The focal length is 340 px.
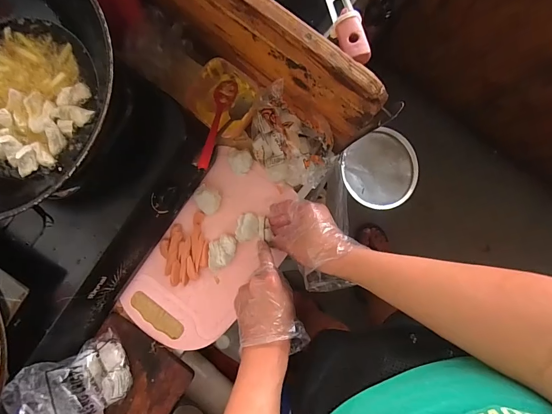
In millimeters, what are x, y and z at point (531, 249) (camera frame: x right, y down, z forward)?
(869, 147, 1247)

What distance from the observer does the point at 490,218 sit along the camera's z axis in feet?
4.219

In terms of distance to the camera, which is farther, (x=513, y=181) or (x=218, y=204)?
(x=513, y=181)

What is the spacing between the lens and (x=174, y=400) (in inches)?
21.24

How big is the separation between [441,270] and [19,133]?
1.710ft

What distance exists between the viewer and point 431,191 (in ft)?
4.408

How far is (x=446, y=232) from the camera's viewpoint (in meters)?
1.375

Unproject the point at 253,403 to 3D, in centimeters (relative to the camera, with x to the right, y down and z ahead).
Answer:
(-2.6, 22.1, 38.1)

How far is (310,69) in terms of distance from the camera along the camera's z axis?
1.148 ft

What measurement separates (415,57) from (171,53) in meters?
0.801

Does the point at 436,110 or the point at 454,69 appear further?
the point at 436,110

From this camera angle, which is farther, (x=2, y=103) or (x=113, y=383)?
(x=113, y=383)

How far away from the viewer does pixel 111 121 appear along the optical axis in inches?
18.14

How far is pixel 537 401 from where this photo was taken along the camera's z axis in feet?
0.922

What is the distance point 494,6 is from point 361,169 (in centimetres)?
61.9

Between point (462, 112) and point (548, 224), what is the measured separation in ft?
1.540

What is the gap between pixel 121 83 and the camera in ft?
1.508

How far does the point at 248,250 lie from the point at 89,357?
29.9cm

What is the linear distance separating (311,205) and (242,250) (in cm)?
14.9

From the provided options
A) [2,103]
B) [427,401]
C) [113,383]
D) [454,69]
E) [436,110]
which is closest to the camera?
[427,401]

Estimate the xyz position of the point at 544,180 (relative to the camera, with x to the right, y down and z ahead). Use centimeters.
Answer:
(82.2, -8.0, 112.6)

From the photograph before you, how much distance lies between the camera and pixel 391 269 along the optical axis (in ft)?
1.249

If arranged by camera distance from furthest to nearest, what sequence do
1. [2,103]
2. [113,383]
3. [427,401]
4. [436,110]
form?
[436,110], [113,383], [2,103], [427,401]
